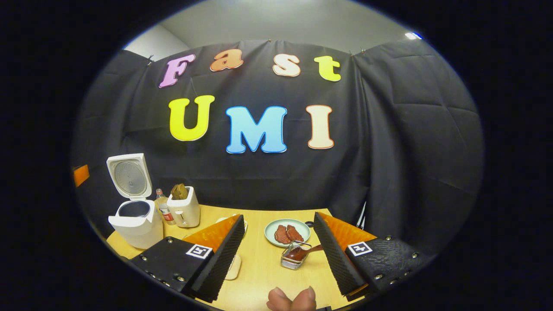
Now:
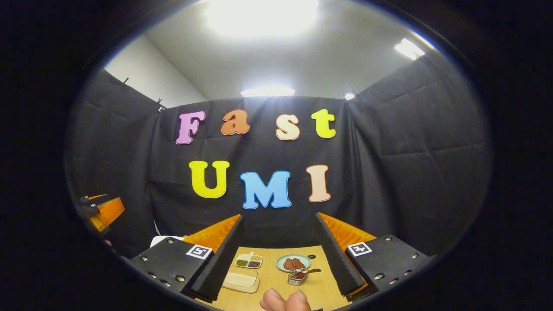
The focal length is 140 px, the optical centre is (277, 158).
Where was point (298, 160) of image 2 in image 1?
[297, 99]
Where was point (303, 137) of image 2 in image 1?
[304, 76]
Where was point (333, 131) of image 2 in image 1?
[338, 76]
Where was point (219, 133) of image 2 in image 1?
[207, 70]
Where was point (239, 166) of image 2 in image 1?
[226, 101]
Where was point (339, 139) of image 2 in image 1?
[344, 86]
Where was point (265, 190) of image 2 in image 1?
[255, 129]
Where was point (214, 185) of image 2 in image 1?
[194, 124]
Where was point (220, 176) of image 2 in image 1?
[202, 113]
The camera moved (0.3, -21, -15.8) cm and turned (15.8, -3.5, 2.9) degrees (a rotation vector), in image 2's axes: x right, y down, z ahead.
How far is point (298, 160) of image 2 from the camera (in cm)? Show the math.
Same point in image 1: (297, 99)
Lens distortion: too large to triangulate
Depth by eye ~ 98.9 cm
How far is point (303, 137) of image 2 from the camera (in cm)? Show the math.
Same point in image 1: (304, 76)
Lens distortion: too large to triangulate
Depth by eye ~ 103.6 cm
